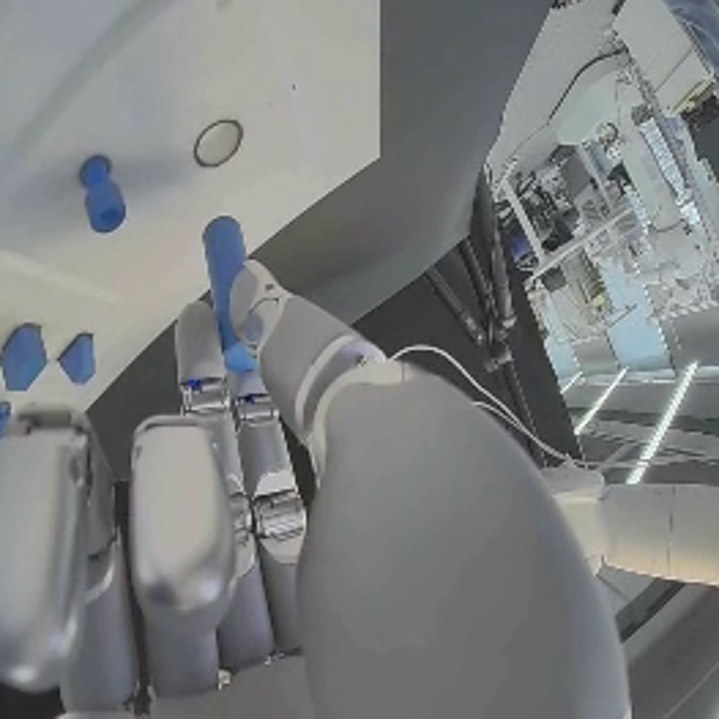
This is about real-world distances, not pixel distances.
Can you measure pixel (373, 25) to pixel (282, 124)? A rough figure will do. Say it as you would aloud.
five centimetres
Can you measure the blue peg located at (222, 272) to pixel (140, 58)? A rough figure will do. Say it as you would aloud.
seven centimetres
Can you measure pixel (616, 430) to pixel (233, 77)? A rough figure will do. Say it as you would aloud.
four hundred seventy-six centimetres
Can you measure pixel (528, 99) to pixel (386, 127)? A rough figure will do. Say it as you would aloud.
two hundred forty-six centimetres
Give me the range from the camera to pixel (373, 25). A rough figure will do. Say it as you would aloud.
fourteen centimetres
